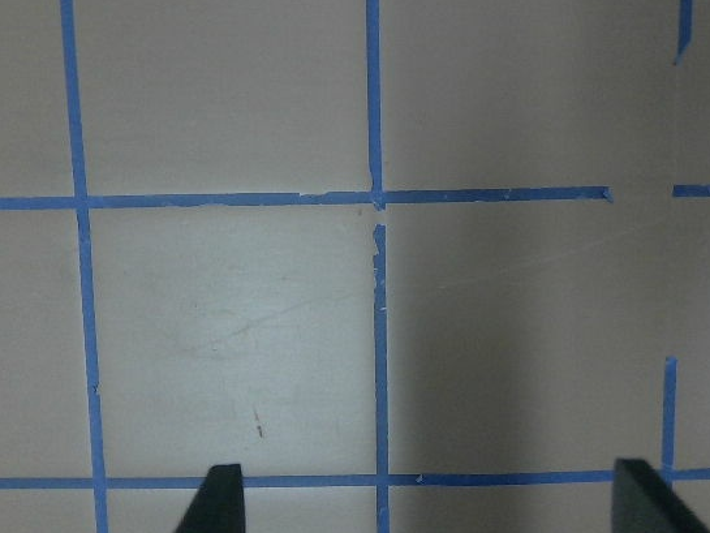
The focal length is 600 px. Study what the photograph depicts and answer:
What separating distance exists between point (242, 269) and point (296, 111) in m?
0.134

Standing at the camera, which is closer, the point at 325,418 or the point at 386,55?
the point at 386,55

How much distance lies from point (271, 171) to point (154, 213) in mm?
101

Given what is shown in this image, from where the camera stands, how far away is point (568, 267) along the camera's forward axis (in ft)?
1.585

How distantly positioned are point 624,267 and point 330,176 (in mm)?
249

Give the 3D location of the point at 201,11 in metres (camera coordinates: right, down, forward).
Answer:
(-0.119, -0.199, 0.472)

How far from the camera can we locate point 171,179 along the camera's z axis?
48.9 centimetres

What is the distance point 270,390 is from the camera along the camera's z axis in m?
0.508

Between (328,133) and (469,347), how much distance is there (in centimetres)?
20.8

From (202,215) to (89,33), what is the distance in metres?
0.166

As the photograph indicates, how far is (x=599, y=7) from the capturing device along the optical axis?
1.501 feet

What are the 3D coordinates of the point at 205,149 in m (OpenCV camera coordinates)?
(-0.119, -0.094, 0.485)

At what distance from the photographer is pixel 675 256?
1.568ft

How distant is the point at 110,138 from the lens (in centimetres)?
48.7

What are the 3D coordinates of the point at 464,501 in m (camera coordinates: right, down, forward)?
(0.093, 0.199, 0.512)

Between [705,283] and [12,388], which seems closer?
[705,283]

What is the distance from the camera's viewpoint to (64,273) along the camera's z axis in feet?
1.649

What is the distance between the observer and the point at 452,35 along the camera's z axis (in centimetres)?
46.5

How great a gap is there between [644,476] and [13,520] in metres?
0.564

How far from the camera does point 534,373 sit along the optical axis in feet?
1.625
